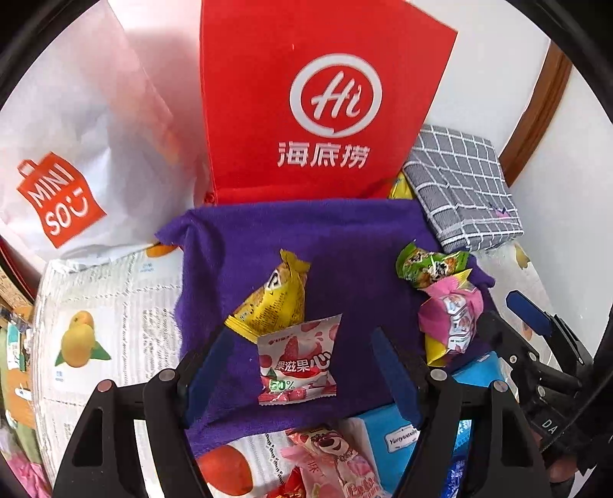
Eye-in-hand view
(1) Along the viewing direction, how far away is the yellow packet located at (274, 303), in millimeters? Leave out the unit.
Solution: 170
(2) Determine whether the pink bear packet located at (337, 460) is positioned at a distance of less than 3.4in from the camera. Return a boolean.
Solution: false
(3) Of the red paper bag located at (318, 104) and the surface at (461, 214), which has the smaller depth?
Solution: red paper bag located at (318, 104)
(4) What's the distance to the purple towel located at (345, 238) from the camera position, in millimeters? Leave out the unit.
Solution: 273
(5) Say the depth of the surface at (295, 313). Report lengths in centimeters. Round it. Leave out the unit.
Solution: 18
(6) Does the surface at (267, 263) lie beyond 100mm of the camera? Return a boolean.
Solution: true
